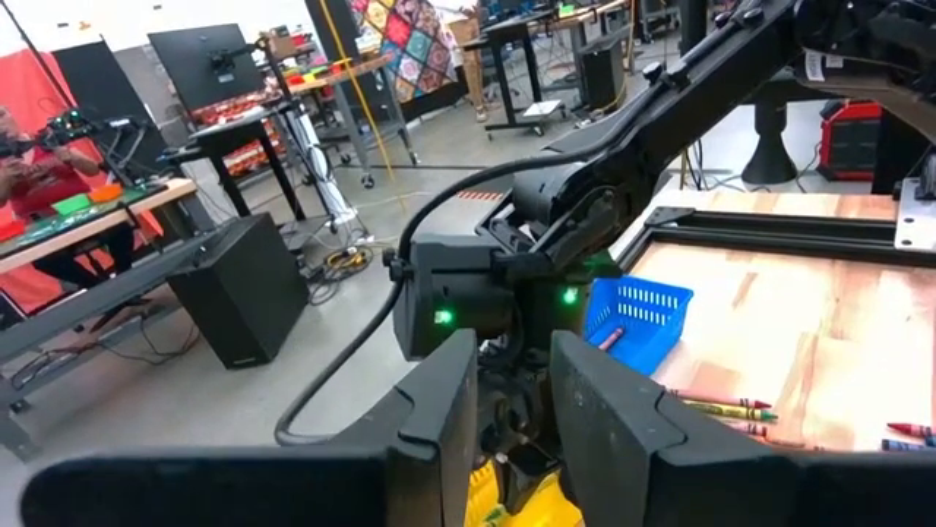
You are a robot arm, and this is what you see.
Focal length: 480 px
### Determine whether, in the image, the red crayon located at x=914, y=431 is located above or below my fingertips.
The red crayon located at x=914, y=431 appears below the fingertips in the image.

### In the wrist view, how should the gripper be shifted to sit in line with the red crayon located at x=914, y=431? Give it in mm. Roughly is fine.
339 millimeters to the right and 193 millimeters down, roughly.

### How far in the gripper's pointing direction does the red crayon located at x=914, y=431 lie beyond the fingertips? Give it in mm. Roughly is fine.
The red crayon located at x=914, y=431: 210 millimeters.

